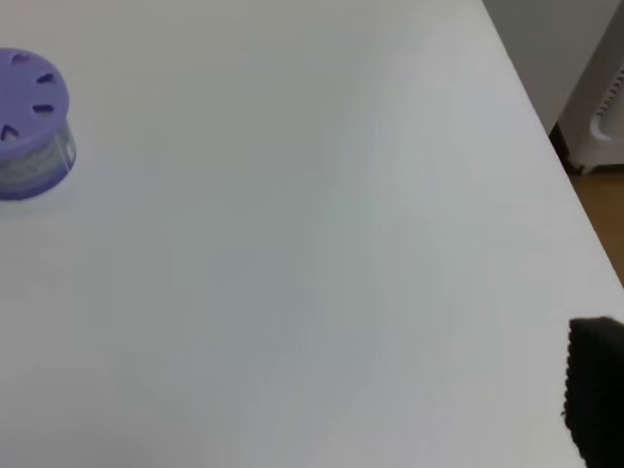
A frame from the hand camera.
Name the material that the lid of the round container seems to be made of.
Purple plastic
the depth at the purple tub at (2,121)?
36.9 centimeters
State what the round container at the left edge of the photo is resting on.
The round container is on a white tabletop.
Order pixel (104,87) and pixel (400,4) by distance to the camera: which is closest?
pixel (104,87)
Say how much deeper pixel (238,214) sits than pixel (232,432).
7.3 centimeters
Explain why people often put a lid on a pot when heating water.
A lid traps heat and steam, so the water boils faster and uses less energy.
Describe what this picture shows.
A mostly bare white surface with a small round purple-lidded container at the left, a dark object at the lower right edge, and a bit of brown floor and a pale object beyond the surface's edge.
